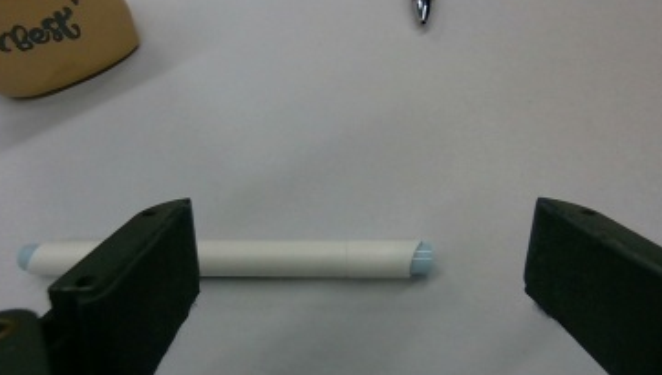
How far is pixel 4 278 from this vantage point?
15.0 centimetres

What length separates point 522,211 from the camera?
151 millimetres

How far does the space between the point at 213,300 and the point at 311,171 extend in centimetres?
6.4

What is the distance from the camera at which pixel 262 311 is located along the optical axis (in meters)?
0.137

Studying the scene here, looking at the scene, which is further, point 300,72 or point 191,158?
point 300,72

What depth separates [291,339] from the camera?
0.132m

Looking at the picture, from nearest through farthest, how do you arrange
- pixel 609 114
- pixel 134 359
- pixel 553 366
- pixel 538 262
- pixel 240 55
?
pixel 134 359 < pixel 538 262 < pixel 553 366 < pixel 609 114 < pixel 240 55

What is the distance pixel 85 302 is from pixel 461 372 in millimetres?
109

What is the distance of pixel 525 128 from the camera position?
0.560 feet

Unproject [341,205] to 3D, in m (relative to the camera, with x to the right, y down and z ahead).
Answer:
(0.004, 0.007, 0.157)

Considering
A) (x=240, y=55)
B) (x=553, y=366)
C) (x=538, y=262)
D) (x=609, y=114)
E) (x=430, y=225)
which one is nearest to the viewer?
(x=538, y=262)

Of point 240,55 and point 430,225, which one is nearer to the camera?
point 430,225

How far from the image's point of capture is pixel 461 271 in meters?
0.140

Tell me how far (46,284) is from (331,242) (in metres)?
0.108

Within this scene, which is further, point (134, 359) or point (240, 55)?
point (240, 55)

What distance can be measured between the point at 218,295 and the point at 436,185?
0.093 meters

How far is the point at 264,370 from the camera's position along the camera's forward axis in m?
0.127

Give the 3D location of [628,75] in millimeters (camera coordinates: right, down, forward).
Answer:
(137, -52, 182)

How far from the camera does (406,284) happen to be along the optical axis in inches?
5.47

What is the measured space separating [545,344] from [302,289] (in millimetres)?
81

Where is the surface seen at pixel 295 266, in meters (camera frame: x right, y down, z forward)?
(-0.012, 0.027, 0.136)

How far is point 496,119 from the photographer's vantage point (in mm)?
174

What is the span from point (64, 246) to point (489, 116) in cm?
17.9
